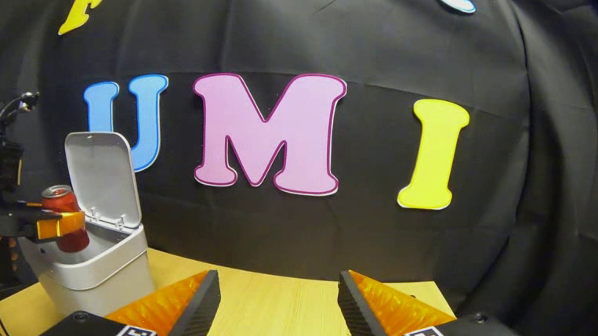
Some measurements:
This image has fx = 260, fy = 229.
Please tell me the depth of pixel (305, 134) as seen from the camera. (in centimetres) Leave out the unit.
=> 57.1
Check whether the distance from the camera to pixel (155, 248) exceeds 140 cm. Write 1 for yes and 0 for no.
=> 0
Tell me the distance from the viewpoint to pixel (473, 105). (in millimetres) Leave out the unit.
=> 547
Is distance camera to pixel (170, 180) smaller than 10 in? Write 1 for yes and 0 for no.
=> 0
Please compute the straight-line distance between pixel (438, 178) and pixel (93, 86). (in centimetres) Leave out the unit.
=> 103.7
